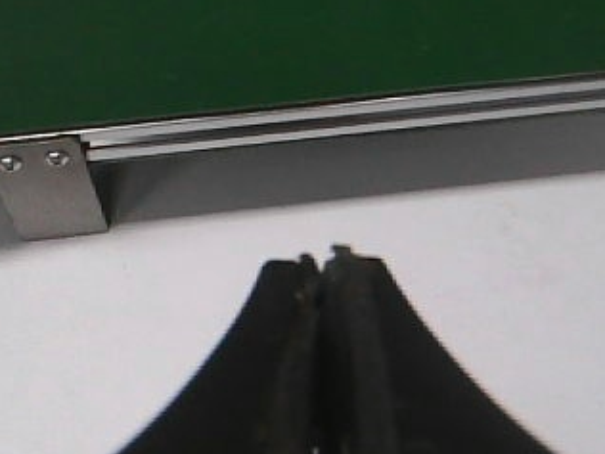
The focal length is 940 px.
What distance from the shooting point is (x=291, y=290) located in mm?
111

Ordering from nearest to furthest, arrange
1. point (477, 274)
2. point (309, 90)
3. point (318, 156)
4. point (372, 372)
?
point (372, 372) → point (309, 90) → point (477, 274) → point (318, 156)

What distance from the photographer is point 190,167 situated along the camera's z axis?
0.390 m

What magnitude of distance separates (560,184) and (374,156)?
78 mm

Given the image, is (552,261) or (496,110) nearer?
(496,110)

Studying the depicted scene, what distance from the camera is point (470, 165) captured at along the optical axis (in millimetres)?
392

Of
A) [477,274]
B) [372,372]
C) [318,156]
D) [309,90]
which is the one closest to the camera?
[372,372]

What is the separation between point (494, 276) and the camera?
0.369m

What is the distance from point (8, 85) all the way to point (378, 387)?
0.267m

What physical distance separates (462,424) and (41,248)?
0.313 meters

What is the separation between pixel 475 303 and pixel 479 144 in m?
0.072

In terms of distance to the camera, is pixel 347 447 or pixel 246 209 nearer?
pixel 347 447

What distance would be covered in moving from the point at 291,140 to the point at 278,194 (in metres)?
0.053

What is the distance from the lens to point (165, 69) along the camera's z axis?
0.327m

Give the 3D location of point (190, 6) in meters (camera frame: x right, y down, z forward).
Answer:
(-0.042, -0.081, 0.341)

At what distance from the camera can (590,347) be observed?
1.170 ft

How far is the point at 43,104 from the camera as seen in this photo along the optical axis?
320 mm

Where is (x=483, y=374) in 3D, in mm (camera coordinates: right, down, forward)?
(66, 53, 353)

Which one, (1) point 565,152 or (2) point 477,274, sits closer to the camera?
(2) point 477,274

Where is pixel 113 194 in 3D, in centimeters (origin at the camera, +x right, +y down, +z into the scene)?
(-7.6, -1.3, 38.3)

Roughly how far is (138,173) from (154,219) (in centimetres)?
2.2

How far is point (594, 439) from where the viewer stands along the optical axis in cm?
34.2

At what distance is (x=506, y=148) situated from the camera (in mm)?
395
